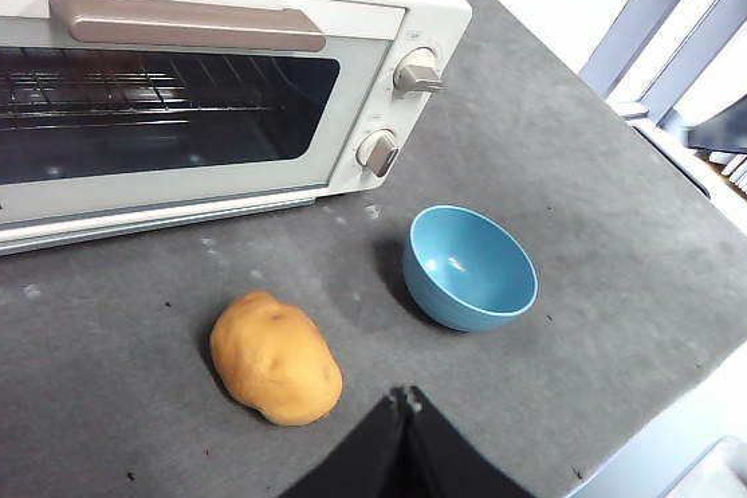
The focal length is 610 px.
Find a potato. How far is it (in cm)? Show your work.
Position in the image: (276, 359)
Edge pixels: (237, 297), (308, 424)
Apparent size = √((308 − 237)² + (424 − 297)²) = 145 px
Actual size ≈ 9.0 cm
Distance from the camera = focal length × actual size ÷ apparent size = 610 × 9.0 ÷ 145 = 37.9 cm
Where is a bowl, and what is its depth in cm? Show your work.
Position in the image: (470, 267)
Edge pixels: (413, 219), (512, 319)
Apparent size = √((512 − 413)² + (319 − 219)²) = 141 px
Actual size ≈ 11.9 cm
Distance from the camera = focal length × actual size ÷ apparent size = 610 × 11.9 ÷ 141 = 51.5 cm
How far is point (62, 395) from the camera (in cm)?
34.7
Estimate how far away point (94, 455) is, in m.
0.334
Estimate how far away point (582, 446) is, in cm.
49.7
